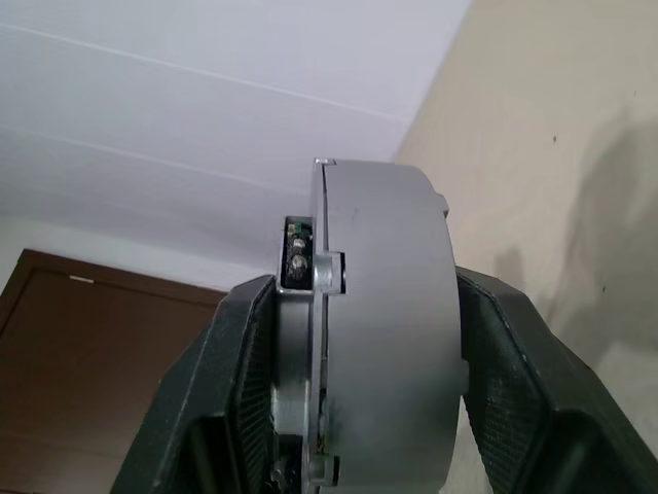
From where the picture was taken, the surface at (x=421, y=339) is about 7.6 centimetres away.
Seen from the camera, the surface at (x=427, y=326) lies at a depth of 7.7 centimetres.
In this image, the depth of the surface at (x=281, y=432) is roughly 9.9 centimetres.
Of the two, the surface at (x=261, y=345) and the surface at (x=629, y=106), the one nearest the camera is the surface at (x=261, y=345).
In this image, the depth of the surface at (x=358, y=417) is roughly 7.4 centimetres.
